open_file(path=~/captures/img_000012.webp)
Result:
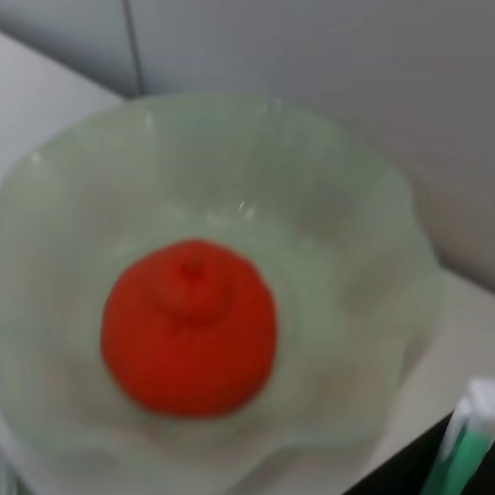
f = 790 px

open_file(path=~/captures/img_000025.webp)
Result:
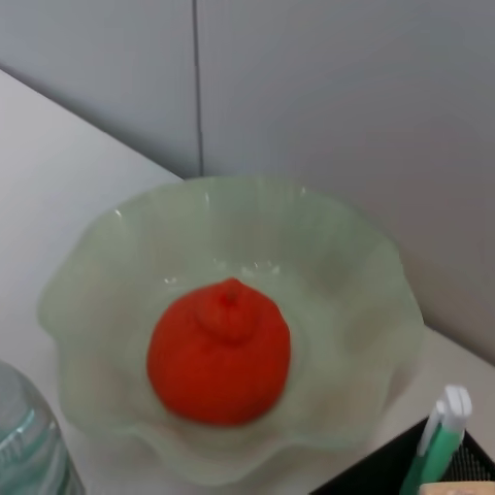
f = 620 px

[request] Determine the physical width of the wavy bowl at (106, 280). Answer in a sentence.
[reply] The wavy bowl at (106, 280) has a width of 8.1in.
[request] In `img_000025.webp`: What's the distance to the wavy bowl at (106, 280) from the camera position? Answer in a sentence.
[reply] The wavy bowl at (106, 280) lies at roughly 15.2in from the camera.
